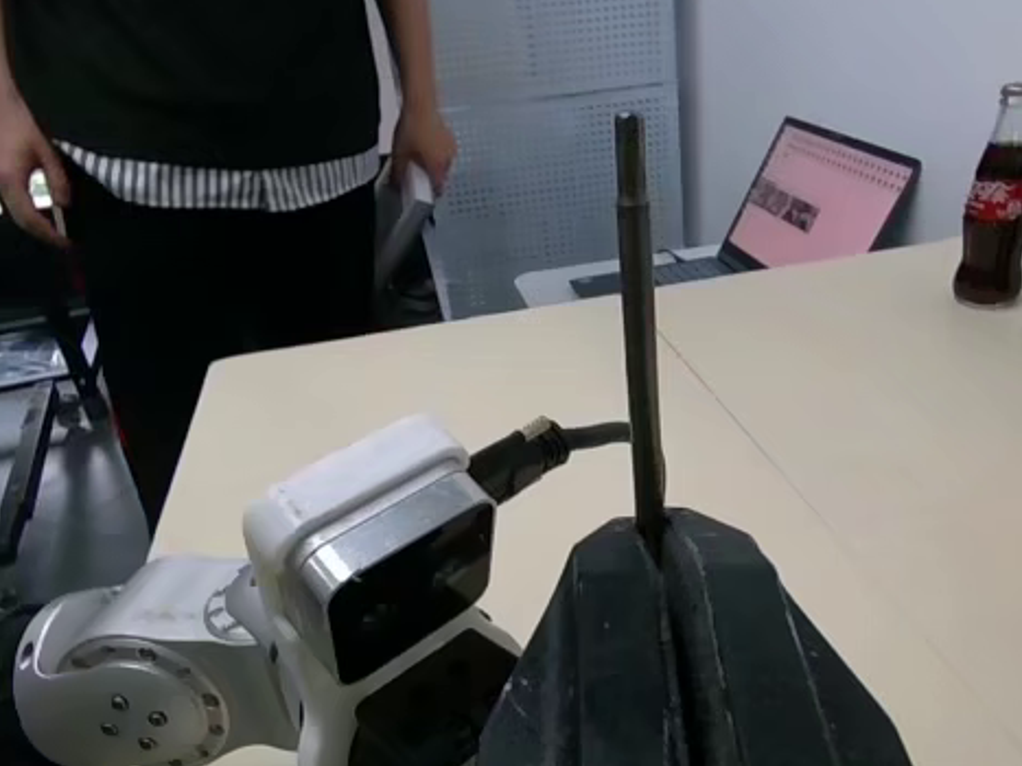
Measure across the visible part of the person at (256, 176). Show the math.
Physical span ≈ 47.3 cm
Opposite edges: (38, 237), (448, 124)
Span in the image = √((448 − 38)² + (237 − 124)²) = 425 px
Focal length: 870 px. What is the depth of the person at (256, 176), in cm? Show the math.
Depth = focal length × physical span / span in the image = 870 × 47.3 / 425 = 96.8 cm
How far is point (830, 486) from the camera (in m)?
0.51
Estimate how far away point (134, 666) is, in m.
0.24
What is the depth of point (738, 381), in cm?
63.8
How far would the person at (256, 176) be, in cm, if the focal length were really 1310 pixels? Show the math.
Depth = focal length × physical span / span in the image = 1310 × 47.3 / 425 = 145.8 cm
